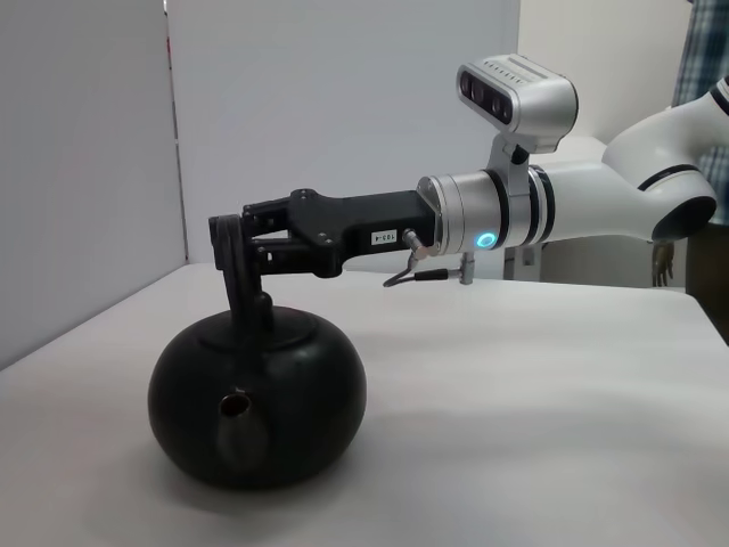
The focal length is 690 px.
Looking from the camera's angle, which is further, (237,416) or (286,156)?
(286,156)

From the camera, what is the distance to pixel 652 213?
1.469 feet

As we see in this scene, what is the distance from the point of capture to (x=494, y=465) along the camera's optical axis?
0.437 m

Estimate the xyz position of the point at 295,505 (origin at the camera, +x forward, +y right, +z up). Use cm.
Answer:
(40.1, -3.5, -13.2)

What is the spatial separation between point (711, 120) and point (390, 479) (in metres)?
0.308

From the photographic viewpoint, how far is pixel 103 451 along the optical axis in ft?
1.509

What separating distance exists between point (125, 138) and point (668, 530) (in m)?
0.623

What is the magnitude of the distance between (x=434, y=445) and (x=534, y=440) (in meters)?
0.067

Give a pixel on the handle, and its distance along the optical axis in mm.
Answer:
(242, 279), 402 mm

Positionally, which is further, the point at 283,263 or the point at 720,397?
the point at 720,397

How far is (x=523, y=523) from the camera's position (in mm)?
383

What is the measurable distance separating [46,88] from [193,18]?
0.242m

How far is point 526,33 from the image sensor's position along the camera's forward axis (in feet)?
7.875

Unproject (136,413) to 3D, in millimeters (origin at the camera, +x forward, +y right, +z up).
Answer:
(511, -161, -100)

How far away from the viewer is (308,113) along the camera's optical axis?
811 mm

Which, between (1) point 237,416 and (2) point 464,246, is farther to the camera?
(2) point 464,246

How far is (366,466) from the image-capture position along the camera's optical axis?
1.436 feet

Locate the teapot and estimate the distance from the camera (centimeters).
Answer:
[257,399], 38.1 centimeters

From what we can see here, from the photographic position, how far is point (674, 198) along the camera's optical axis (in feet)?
1.455
